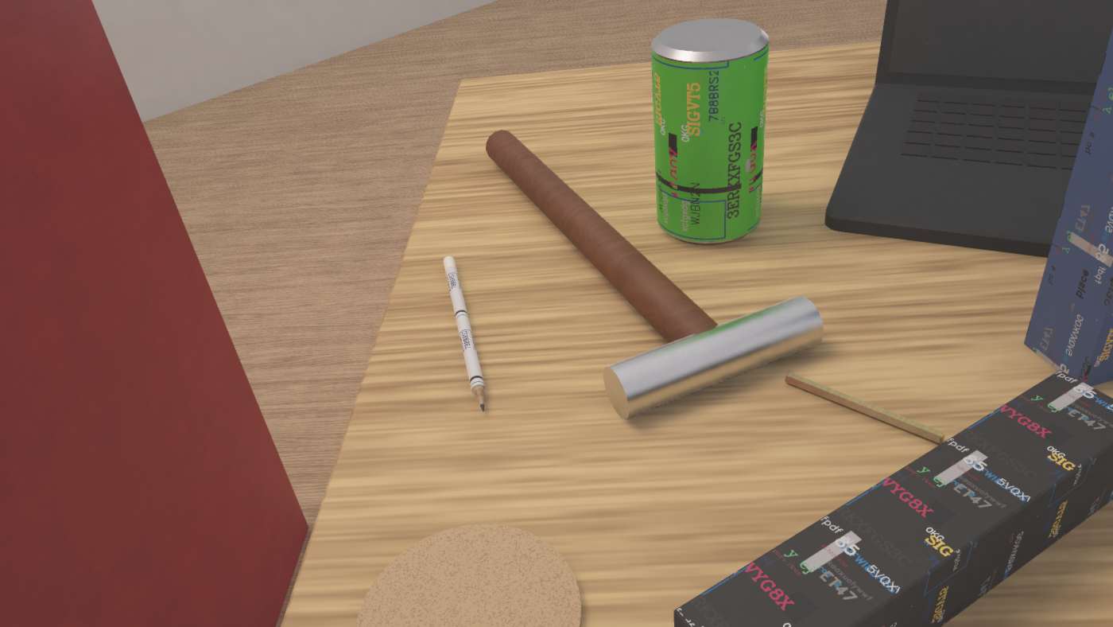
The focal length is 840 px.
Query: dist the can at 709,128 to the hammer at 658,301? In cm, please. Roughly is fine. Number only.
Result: 11
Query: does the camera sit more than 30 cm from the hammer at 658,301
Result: Yes
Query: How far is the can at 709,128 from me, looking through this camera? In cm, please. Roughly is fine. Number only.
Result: 47
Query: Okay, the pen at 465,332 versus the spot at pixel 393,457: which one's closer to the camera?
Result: spot at pixel 393,457
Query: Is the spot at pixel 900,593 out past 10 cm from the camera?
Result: Yes
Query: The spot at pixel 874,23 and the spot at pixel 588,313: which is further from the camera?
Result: spot at pixel 874,23
